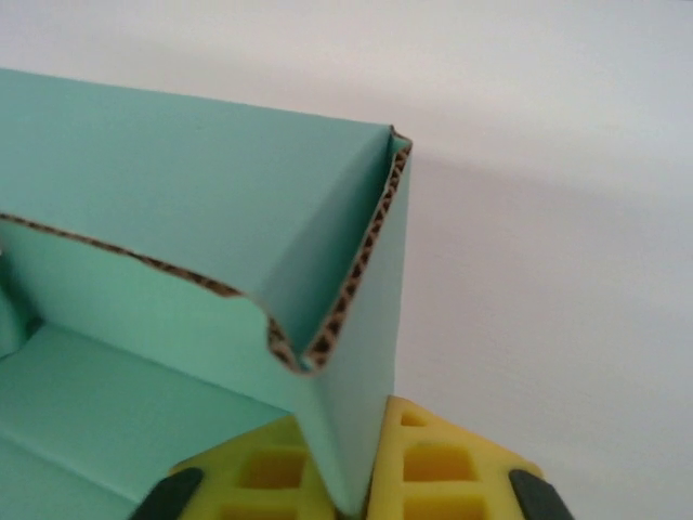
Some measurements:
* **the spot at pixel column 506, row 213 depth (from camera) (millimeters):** 258
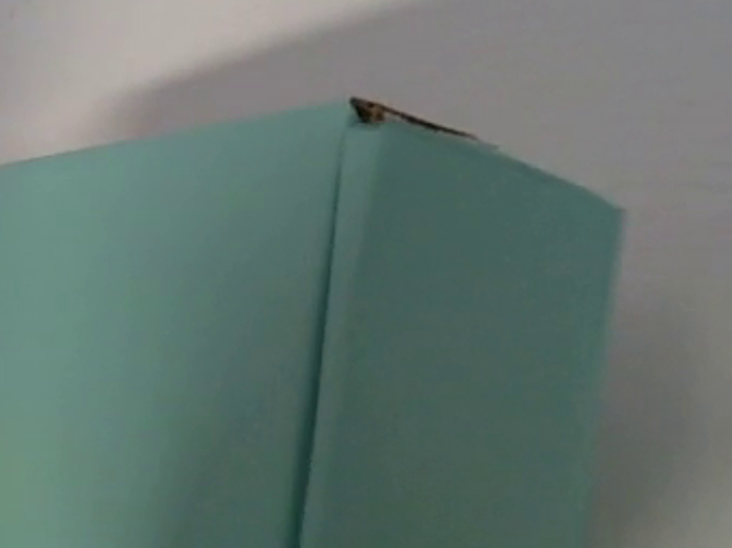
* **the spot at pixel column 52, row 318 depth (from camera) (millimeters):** 144
